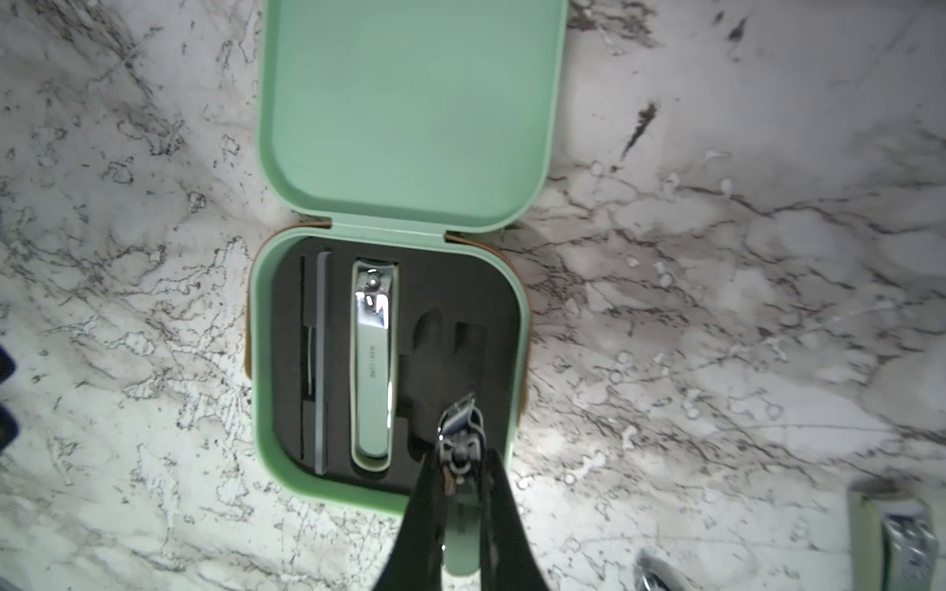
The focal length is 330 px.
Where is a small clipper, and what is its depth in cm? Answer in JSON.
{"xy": [372, 276], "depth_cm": 12.3}
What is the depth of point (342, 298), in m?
0.129
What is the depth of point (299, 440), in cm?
14.1
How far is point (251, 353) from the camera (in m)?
0.132
